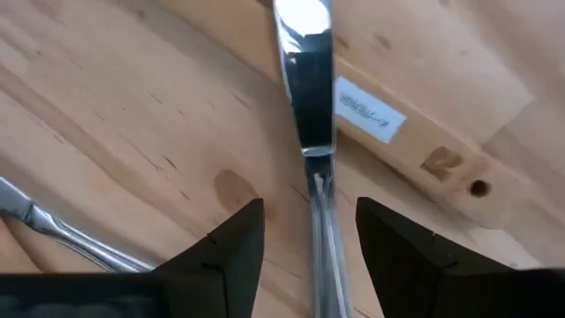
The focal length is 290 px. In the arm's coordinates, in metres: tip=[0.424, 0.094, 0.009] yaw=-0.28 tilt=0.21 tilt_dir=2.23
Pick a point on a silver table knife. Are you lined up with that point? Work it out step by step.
Silver table knife: pixel (309, 132)
Spot straight below the gripper: (316, 198)
Offset right in the image: about -0.003 m
Offset up in the image: about 0.028 m
Image right, in the arm's axes = (cos(yaw), sin(yaw)) = (cos(-0.28), sin(-0.28)) = (0.961, -0.276)
Image up, in the arm's axes = (-sin(yaw), cos(yaw)) = (0.276, 0.961)
Move = offset right * image right + offset up * image up = -0.003 * (0.961, -0.276) + 0.028 * (0.276, 0.961) = (0.005, 0.028) m
Goal = tip + move = (0.424, 0.094) + (0.005, 0.028) = (0.429, 0.122) m
Length of the move = sqrt(0.005^2 + 0.028^2) = 0.028 m
Lined up (within 0.02 m)? 0.028 >= 0.02, so no
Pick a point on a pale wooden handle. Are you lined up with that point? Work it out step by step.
Pale wooden handle: pixel (415, 132)
Spot straight below the gripper: (316, 198)
Offset right in the image: about 0.037 m
Offset up in the image: about 0.028 m
Image right, in the arm's axes = (cos(yaw), sin(yaw)) = (cos(-0.28), sin(-0.28)) = (0.961, -0.276)
Image up, in the arm's axes = (-sin(yaw), cos(yaw)) = (0.276, 0.961)
Move = offset right * image right + offset up * image up = 0.037 * (0.961, -0.276) + 0.028 * (0.276, 0.961) = (0.043, 0.017) m
Goal = tip + move = (0.424, 0.094) + (0.043, 0.017) = (0.467, 0.111) m
Length of the move = sqrt(0.043^2 + 0.017^2) = 0.046 m
Lined up (within 0.02 m)? 0.046 >= 0.02, so no
